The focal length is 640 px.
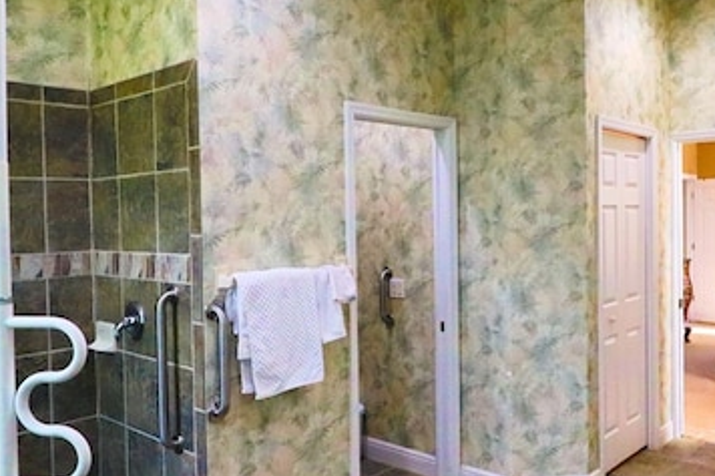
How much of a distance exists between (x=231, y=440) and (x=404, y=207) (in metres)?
1.90

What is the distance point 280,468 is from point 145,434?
62 centimetres

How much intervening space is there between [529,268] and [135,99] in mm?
2171

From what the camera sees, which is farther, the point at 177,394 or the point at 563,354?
the point at 563,354

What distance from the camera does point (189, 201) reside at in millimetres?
2752

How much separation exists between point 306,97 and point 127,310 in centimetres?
128

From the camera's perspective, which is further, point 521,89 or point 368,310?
point 368,310

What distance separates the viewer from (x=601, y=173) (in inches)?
143

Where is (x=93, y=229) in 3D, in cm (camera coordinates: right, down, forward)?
(-126, -4, 338)

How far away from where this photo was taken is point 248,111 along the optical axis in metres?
2.85

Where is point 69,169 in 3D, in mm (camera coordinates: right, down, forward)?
(-1353, -331, 3348)

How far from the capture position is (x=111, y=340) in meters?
3.19

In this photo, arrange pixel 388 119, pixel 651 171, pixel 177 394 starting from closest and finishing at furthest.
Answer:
pixel 177 394 → pixel 388 119 → pixel 651 171

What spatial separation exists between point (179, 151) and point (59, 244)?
93cm

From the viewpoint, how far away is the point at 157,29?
293cm

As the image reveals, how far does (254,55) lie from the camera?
287 centimetres

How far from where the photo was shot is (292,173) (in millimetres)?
2996

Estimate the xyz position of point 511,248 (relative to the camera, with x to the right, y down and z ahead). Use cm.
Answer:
(90, 6, 361)

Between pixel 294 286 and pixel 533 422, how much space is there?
65.5 inches

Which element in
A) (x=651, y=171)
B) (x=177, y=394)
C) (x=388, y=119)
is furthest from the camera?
(x=651, y=171)

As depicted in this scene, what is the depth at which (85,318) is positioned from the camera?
133 inches

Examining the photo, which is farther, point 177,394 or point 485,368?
point 485,368

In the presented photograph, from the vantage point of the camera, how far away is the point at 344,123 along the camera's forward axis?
3.21 metres
